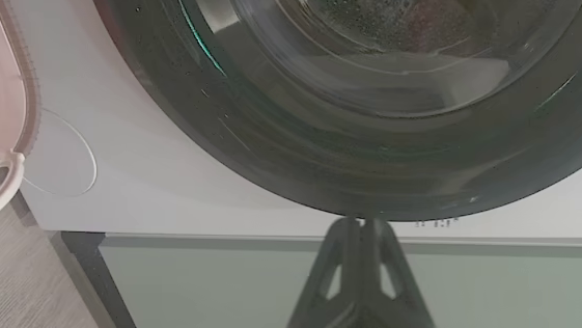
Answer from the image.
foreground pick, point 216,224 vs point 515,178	Point 515,178
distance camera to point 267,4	496 millimetres
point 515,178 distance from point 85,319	683 millimetres
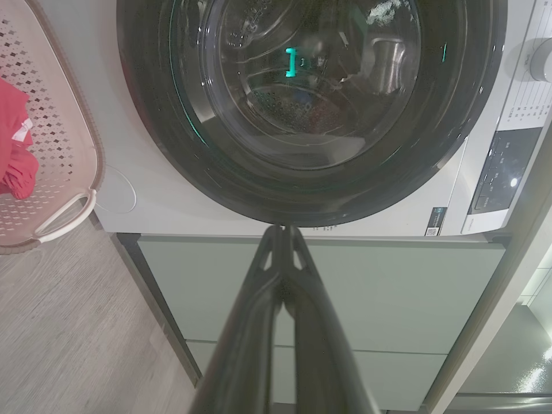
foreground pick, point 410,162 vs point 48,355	Point 410,162
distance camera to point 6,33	382 millimetres
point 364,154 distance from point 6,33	533 millimetres
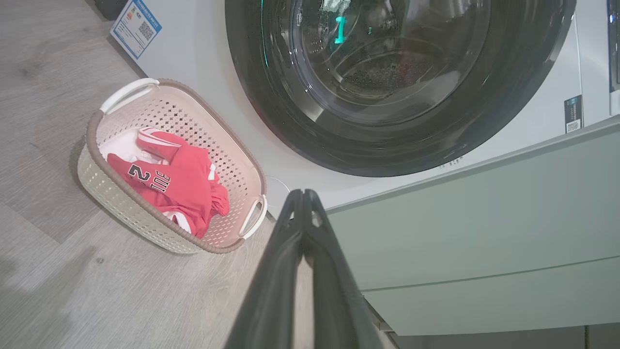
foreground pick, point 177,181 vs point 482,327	Point 177,181
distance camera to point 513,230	579 millimetres
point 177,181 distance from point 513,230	776 millimetres
